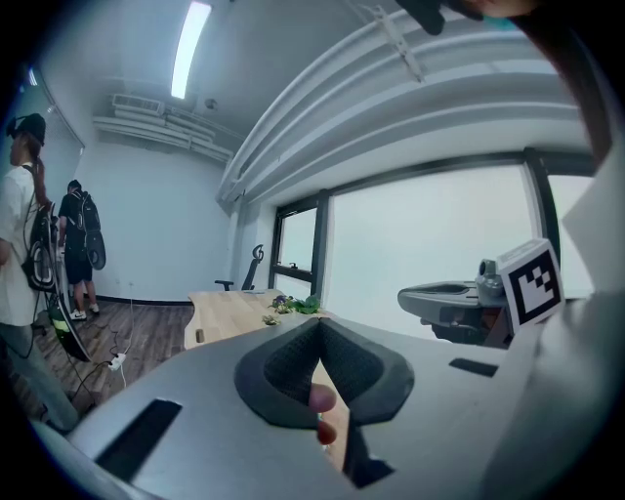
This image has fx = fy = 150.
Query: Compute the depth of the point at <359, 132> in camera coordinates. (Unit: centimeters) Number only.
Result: 87.5
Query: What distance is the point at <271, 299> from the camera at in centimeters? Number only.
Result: 108.1
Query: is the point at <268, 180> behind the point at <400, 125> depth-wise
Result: yes
